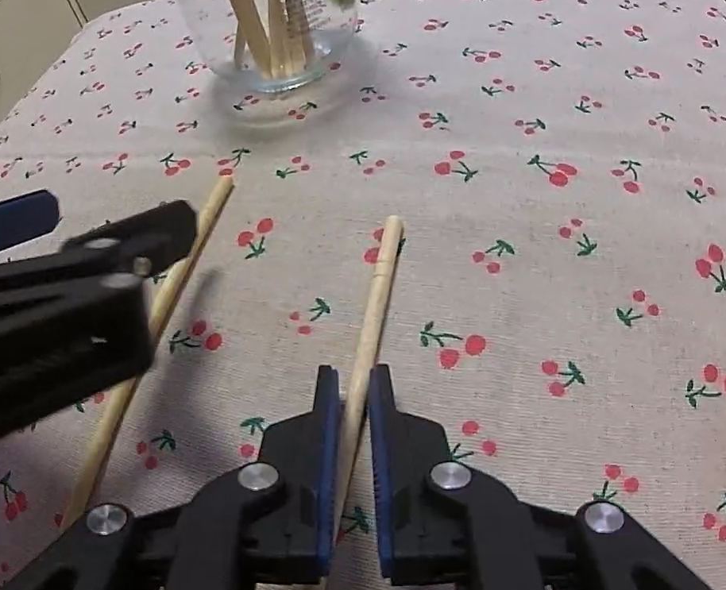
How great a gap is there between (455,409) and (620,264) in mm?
70

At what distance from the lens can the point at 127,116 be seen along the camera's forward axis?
0.761 ft

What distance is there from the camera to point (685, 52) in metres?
0.19

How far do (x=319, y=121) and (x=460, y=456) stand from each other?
0.484 feet

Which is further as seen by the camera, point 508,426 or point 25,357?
point 508,426

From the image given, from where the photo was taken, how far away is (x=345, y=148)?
187 millimetres

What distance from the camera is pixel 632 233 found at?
0.14 meters

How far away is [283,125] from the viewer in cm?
20.3

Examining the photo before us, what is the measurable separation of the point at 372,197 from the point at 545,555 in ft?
0.43

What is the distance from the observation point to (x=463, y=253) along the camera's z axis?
0.498 ft

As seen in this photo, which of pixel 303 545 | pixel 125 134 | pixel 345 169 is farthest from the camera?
pixel 125 134

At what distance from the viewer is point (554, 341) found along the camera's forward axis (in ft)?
0.43

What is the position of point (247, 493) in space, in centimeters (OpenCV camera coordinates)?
(-1.9, 3.3, 7.4)

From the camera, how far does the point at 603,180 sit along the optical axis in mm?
157

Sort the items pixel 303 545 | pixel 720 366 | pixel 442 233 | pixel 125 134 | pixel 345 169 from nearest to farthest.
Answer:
1. pixel 303 545
2. pixel 720 366
3. pixel 442 233
4. pixel 345 169
5. pixel 125 134

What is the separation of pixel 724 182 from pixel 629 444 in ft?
0.37

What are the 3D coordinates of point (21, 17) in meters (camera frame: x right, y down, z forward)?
(-0.886, -0.701, 0.879)

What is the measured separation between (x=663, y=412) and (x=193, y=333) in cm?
14.3

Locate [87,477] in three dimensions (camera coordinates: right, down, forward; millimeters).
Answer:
(-84, 57, 126)

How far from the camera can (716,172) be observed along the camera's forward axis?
149 mm

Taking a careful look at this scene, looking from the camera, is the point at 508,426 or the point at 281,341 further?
the point at 281,341

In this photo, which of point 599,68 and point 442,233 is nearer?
point 442,233

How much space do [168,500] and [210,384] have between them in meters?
0.04
